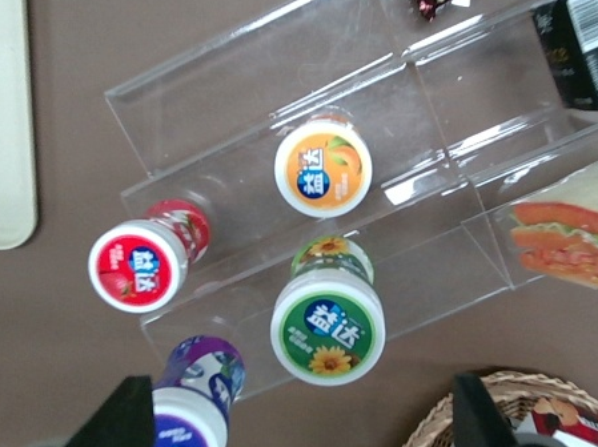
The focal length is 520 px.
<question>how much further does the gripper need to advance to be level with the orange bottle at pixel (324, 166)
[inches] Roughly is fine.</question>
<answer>Approximately 6 in</answer>
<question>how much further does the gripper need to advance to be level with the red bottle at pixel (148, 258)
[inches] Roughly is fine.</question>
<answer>Approximately 6 in</answer>
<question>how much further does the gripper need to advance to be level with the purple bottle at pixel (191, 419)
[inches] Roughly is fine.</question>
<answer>Approximately 4 in</answer>
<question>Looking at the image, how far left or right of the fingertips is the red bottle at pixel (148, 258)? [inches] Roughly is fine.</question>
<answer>4 in left</answer>
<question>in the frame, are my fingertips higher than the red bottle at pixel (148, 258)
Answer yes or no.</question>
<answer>No</answer>
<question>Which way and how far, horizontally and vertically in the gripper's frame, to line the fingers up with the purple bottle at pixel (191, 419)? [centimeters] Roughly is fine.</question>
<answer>7 cm left, 7 cm down</answer>
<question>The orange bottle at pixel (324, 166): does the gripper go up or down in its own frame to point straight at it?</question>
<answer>Up</answer>
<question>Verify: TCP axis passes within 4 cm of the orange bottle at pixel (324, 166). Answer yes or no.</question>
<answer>No</answer>
